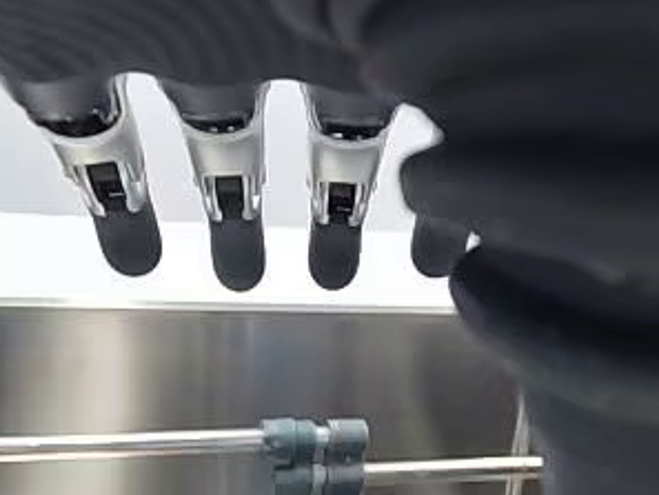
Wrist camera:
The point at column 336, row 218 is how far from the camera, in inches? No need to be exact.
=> 7
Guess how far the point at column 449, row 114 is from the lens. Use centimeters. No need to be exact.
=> 6
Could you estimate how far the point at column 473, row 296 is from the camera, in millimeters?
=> 70
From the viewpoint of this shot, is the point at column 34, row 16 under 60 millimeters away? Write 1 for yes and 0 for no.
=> 0
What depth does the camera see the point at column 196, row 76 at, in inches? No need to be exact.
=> 4
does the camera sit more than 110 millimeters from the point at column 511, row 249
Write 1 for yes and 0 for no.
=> 0
